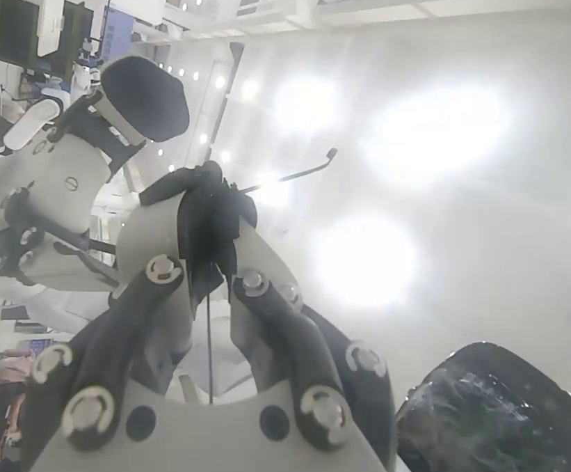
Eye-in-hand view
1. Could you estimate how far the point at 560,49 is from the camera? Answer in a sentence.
The depth is 12 feet.
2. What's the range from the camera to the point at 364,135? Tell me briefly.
About 16 feet.
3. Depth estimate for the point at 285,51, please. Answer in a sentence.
The depth is 20 feet.
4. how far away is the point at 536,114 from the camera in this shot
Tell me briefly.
13 feet or so.
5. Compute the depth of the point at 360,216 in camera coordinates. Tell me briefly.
Roughly 16 feet from the viewpoint.
